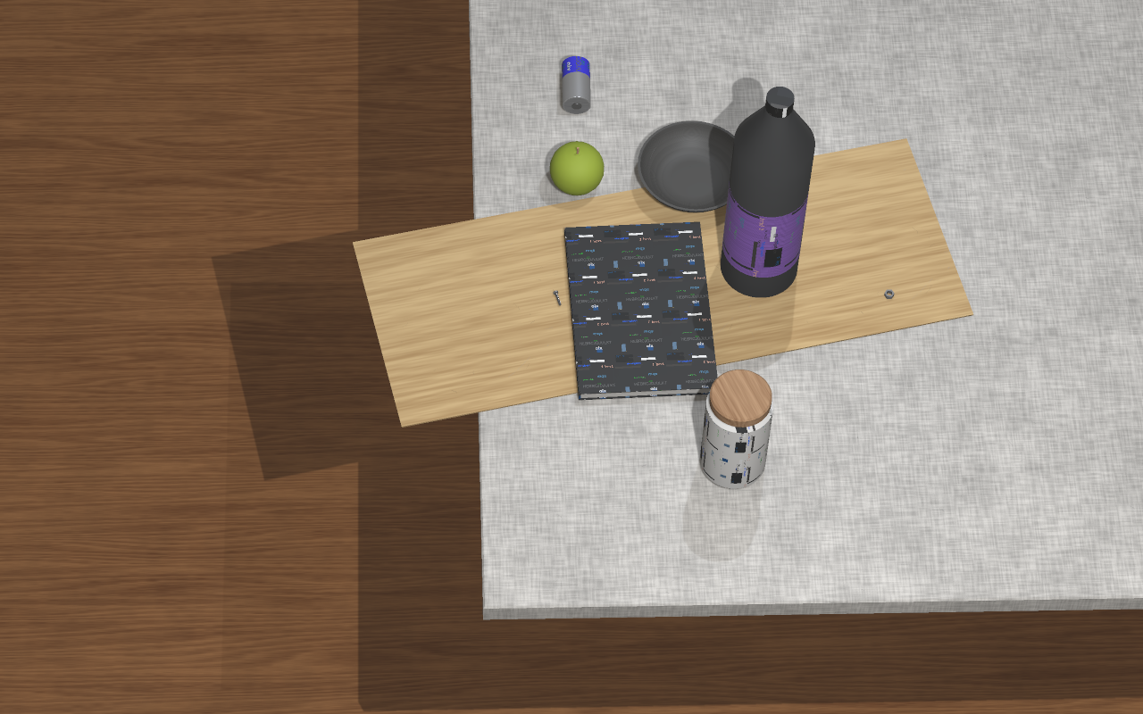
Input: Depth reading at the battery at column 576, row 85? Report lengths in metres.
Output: 4.03 m
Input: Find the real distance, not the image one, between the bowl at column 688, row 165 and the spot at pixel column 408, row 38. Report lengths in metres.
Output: 1.22 m
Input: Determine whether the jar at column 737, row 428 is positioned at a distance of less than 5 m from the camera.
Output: yes
